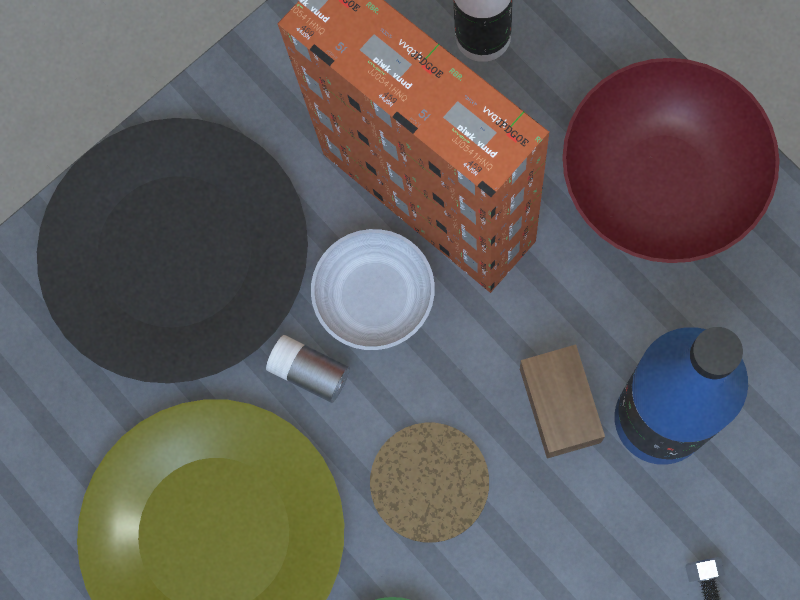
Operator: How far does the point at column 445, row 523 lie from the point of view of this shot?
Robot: It's about 1.17 m away.
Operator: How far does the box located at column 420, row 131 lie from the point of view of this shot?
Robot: It's about 0.95 m away.
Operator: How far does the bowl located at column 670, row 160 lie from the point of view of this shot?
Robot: It's about 1.23 m away.
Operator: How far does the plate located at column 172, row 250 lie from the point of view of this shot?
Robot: It's about 1.23 m away.
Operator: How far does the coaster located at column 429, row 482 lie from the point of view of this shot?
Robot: It's about 1.18 m away.
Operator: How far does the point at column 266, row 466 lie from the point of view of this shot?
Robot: It's about 1.19 m away.
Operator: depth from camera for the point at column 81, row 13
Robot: Maybe 2.32 m.
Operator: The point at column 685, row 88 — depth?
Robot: Roughly 1.22 m.
